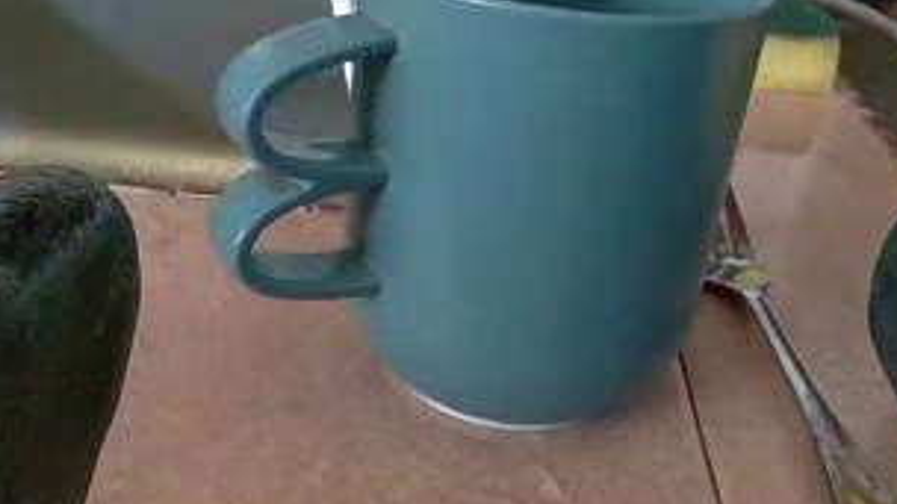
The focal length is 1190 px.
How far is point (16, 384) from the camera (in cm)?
7.5
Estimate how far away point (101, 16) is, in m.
0.652
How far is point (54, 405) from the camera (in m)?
0.082
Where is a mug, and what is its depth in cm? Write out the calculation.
Pixel: (529, 166)
Endpoints: (220, 93), (712, 215)
Apparent size = √((712 - 220)² + (215 - 93)²) = 507 px
Actual size ≈ 10.2 cm
Depth = focal length · actual size / apparent size = 1190 · 10.2 / 507 = 23.9 cm
